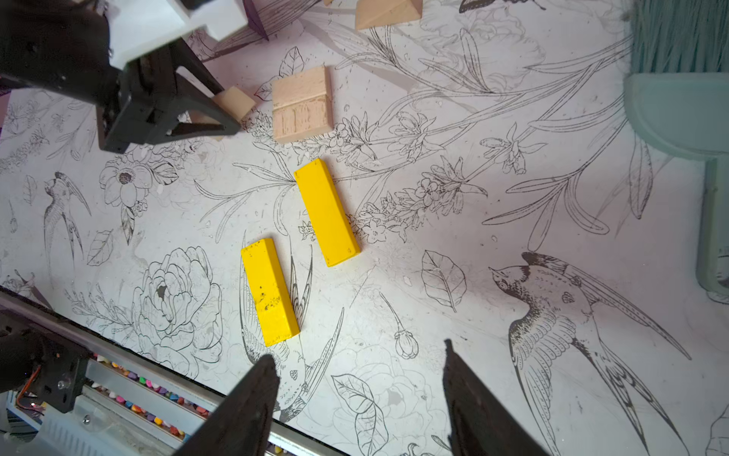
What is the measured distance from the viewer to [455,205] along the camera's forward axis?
21.6cm

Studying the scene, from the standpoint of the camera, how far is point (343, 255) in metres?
0.224

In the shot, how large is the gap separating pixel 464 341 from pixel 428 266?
0.061m

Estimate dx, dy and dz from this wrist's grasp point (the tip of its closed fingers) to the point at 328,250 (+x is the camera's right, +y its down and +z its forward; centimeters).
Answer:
(-2.7, -2.8, 13.3)

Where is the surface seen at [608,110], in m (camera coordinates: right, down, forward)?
(0.187, -0.079, 0.192)

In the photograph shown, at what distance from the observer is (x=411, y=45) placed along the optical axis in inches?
9.46

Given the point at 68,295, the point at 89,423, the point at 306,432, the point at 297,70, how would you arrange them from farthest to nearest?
1. the point at 68,295
2. the point at 89,423
3. the point at 297,70
4. the point at 306,432

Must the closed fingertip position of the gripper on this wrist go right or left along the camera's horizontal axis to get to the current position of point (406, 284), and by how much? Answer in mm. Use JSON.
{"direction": "right", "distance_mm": 41}

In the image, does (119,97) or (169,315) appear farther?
(169,315)

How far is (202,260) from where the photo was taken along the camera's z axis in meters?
0.286

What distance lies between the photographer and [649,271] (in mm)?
177

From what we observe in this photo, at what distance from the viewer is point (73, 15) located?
15.9 centimetres

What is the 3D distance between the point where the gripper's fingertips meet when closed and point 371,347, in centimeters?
14.0

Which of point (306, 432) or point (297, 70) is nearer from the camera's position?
point (306, 432)

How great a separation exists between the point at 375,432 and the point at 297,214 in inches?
7.62

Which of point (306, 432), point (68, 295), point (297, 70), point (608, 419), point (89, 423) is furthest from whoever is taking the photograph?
point (68, 295)

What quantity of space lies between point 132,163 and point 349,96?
0.979 ft

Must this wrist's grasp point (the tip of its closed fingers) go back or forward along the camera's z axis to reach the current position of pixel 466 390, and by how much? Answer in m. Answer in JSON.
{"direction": "back", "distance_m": 0.019}

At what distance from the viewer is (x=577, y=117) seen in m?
0.197

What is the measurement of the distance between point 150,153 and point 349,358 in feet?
1.100

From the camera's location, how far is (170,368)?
285 mm

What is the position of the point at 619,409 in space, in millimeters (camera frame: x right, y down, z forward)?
(178, 119, 174)

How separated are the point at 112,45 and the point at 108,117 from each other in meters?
0.048

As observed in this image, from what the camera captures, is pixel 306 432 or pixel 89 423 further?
pixel 89 423

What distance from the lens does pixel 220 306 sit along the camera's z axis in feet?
0.897

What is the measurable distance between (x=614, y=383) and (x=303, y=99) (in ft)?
1.062

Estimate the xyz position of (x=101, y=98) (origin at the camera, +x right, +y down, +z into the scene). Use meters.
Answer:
(-0.184, -0.083, 0.183)
